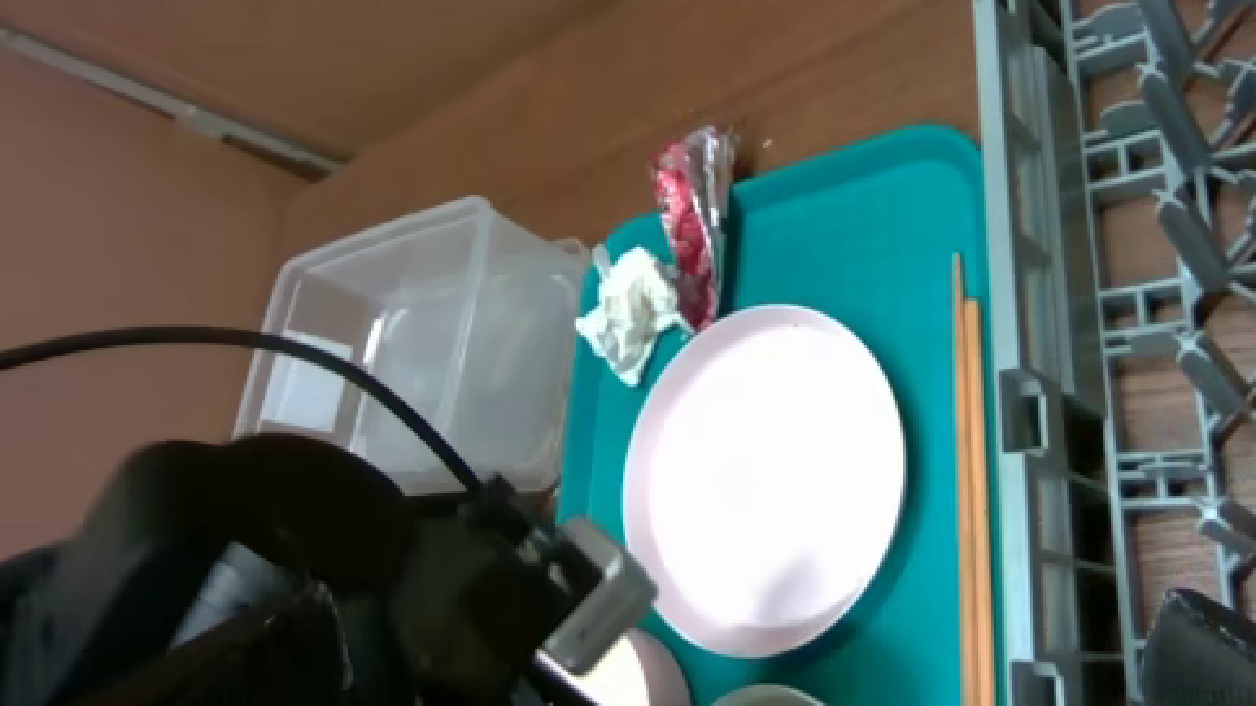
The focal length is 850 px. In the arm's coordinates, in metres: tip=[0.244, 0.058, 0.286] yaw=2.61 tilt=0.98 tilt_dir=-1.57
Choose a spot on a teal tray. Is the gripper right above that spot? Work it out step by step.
Teal tray: at (855, 224)
Spot straight below the gripper: (1209, 647)
Error right in the image ≈ -0.146 m
Error up in the image ≈ 0.224 m
Image right, in the arm's axes = (cos(yaw), sin(yaw)) = (cos(2.61), sin(2.61)) = (-0.862, 0.507)
Image up, in the arm's axes = (-sin(yaw), cos(yaw)) = (-0.507, -0.862)
Move = error right × image right + error up × image up = -0.146 × (-0.862, 0.507) + 0.224 × (-0.507, -0.862) = (0.012, -0.267) m
Goal = tip + move = (0.244, 0.058) + (0.012, -0.267) = (0.256, -0.209) m
Distance to move = √(0.012² + (-0.267)²) = 0.267 m
Lined up (within 0.02 m)? 0.267 ≥ 0.02, so no
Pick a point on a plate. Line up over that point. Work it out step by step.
Plate: at (766, 434)
Spot straight below the gripper: (1209, 647)
Error right in the image ≈ -0.207 m
Error up in the image ≈ 0.111 m
Image right, in the arm's axes = (cos(yaw), sin(yaw)) = (cos(2.61), sin(2.61)) = (-0.862, 0.507)
Image up, in the arm's axes = (-sin(yaw), cos(yaw)) = (-0.507, -0.862)
Move = error right × image right + error up × image up = -0.207 × (-0.862, 0.507) + 0.111 × (-0.507, -0.862) = (0.122, -0.201) m
Goal = tip + move = (0.244, 0.058) + (0.122, -0.201) = (0.366, -0.143) m
Distance to move = √(0.122² + (-0.201)²) = 0.235 m
Already lined up (within 0.02 m)? 0.235 ≥ 0.02, so no
